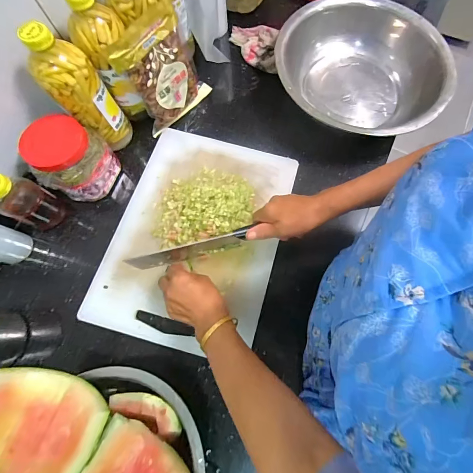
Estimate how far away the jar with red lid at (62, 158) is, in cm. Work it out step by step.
Opposite edges: (24, 129), (113, 187)
Real size ≈ 18.7 cm
Size in pixels = √((113 − 24)² + (187 − 129)²) = 106 px
Focal length ≈ 310 px
Depth = focal length × real size / size in pixels = 310 × 18.7 / 106 = 54.7 cm
